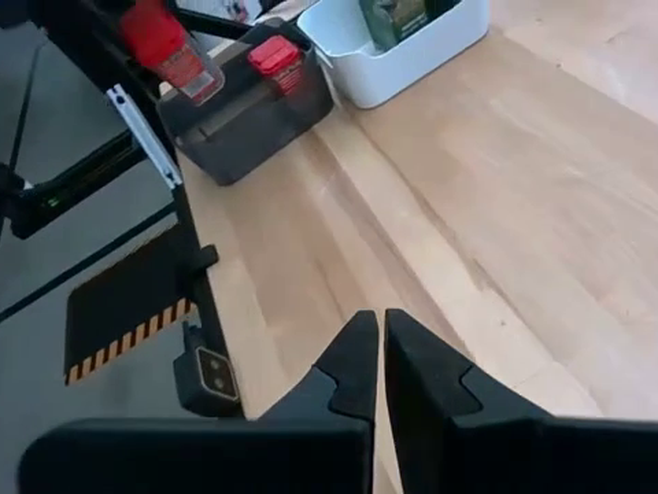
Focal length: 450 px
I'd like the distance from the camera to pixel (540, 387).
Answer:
Around 29.4 centimetres
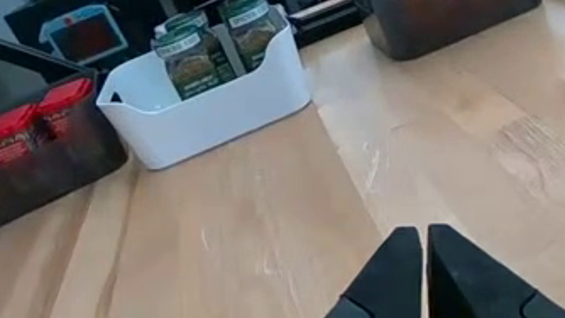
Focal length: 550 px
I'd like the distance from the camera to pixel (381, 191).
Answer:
Around 38.2 centimetres
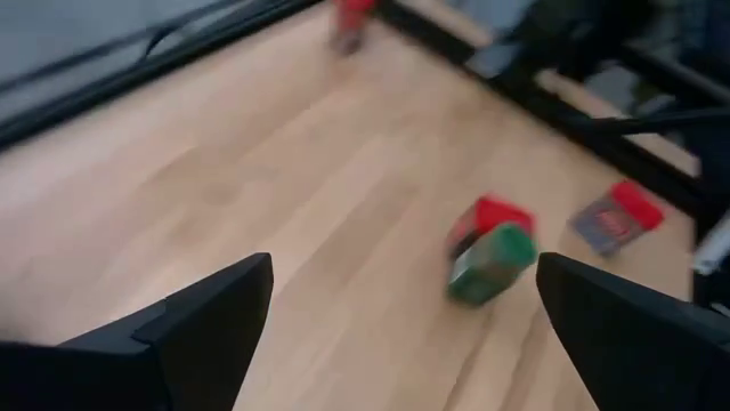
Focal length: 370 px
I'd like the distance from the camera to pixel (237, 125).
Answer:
Around 45.4 centimetres
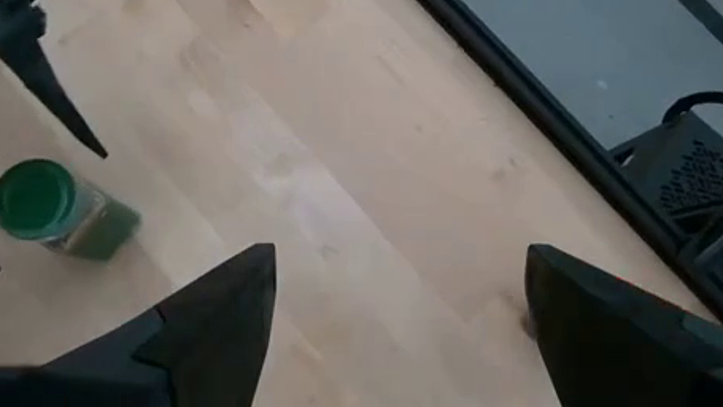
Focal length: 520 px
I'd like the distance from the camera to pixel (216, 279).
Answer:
Around 8.6 centimetres
